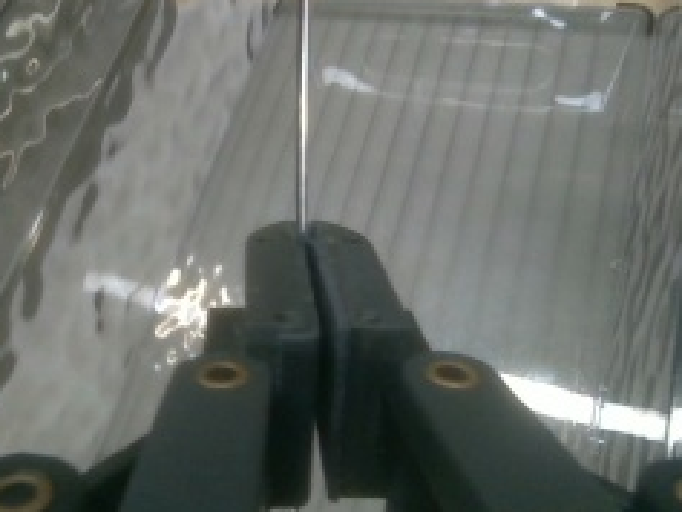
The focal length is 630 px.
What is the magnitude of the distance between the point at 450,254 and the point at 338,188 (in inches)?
1.87

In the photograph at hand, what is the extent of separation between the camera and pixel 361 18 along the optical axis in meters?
0.264

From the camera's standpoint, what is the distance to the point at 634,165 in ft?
0.717

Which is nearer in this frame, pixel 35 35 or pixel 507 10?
pixel 35 35

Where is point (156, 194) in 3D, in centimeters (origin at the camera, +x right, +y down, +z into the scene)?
(-6.5, -2.2, 21.3)

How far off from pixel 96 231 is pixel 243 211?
0.064 meters

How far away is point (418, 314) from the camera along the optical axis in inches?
8.29

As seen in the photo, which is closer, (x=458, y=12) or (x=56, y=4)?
(x=56, y=4)

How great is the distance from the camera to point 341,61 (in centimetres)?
25.7

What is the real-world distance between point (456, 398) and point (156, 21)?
0.169 meters

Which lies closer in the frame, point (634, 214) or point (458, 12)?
point (634, 214)

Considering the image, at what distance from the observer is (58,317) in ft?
0.577

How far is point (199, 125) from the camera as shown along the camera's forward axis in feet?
0.762

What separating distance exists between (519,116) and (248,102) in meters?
0.105

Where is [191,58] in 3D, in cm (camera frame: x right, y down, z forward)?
(-5.4, -7.1, 21.8)

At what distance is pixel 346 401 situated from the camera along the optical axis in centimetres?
8.0

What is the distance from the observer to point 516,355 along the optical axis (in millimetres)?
201

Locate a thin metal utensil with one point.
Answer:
(303, 47)
